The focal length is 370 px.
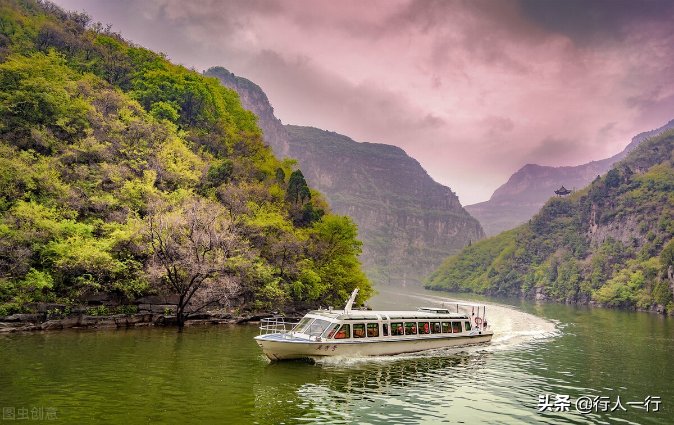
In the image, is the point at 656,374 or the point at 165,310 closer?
the point at 656,374

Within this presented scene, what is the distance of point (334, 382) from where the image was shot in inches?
832

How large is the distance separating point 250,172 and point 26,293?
36.9m

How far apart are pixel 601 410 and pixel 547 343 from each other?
76.5 feet

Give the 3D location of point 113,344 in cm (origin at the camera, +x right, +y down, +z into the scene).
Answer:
(-1591, 942, 2670)

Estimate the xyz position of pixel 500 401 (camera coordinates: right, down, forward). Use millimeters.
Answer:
(8437, 9739, 19312)

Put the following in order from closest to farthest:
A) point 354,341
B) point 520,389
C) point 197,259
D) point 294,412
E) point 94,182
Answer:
point 294,412, point 520,389, point 354,341, point 197,259, point 94,182

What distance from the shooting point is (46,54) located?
63.9 metres

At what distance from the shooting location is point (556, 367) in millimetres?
28453

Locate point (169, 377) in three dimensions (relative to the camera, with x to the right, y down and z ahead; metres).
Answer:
(-8.81, 8.69, 19.75)

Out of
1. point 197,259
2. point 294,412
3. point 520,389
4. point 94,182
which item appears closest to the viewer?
point 294,412

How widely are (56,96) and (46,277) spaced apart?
26.5 m

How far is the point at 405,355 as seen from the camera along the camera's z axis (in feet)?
96.6

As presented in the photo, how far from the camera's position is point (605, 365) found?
29812 millimetres

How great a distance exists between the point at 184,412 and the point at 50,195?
3520 centimetres

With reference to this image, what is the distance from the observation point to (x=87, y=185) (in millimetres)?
42281

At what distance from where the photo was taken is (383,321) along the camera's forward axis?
2897cm

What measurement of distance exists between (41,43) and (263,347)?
73.1m

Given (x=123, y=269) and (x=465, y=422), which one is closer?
(x=465, y=422)

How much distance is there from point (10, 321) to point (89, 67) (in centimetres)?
5161

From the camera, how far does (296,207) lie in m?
61.6

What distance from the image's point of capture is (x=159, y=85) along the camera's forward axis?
224 ft

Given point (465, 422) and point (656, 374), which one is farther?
point (656, 374)
